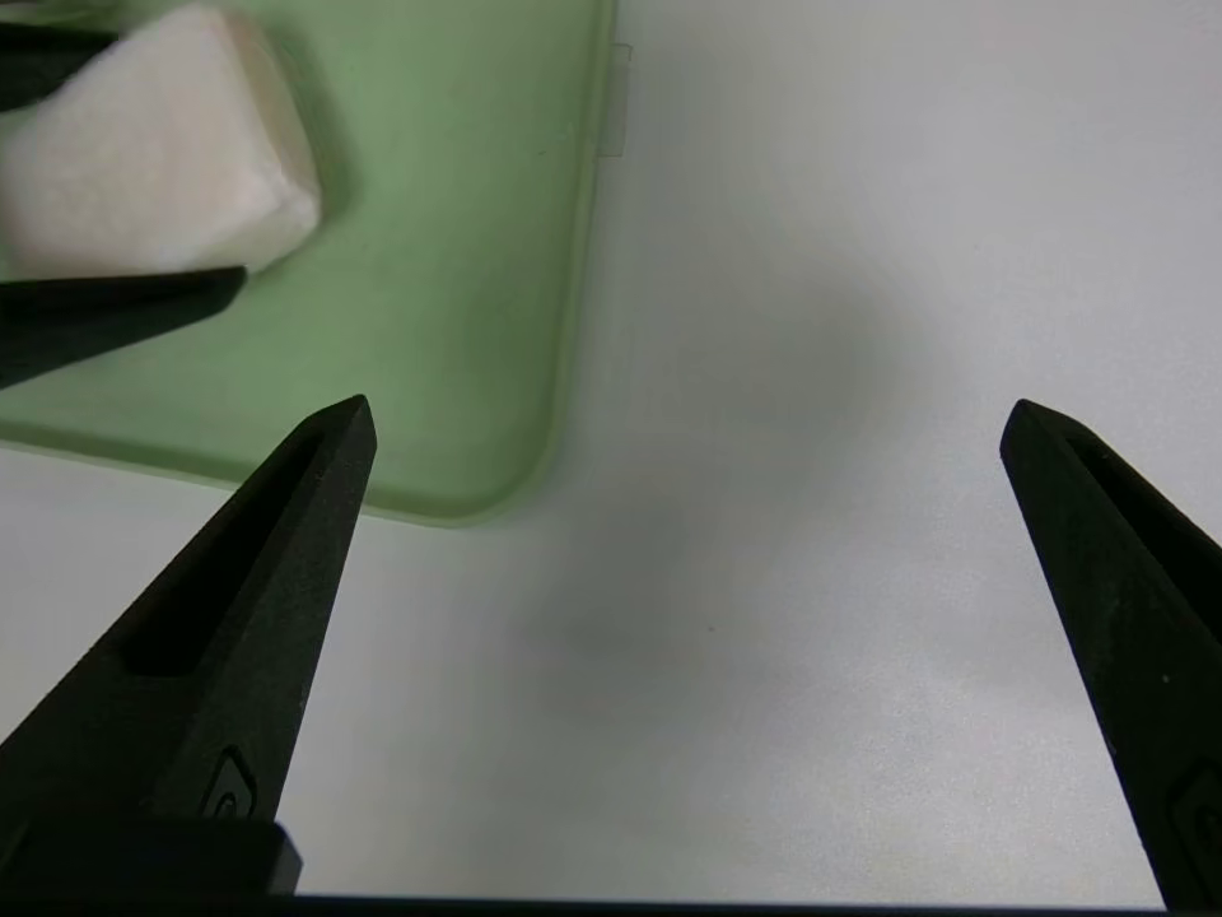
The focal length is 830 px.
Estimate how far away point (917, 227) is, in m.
0.213
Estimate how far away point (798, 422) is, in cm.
22.2
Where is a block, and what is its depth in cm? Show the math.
Location: (163, 153)
Edges: (1, 143), (305, 135)
Apparent span = sqrt((305 - 1)**2 + (143 - 135)**2) = 304 px
True span ~ 7.8 cm
Distance = focal length * true span / apparent span = 830 * 7.8 / 304 = 21.3 cm
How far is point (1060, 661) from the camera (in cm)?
21.0
